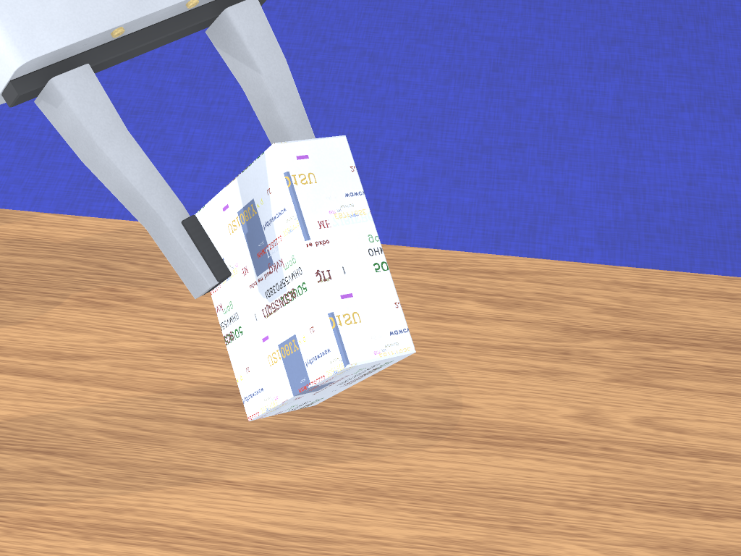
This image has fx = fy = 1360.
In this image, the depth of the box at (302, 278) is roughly 0.46 m.
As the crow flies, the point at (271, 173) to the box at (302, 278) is 0.04 m.
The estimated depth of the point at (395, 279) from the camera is 0.99 m.
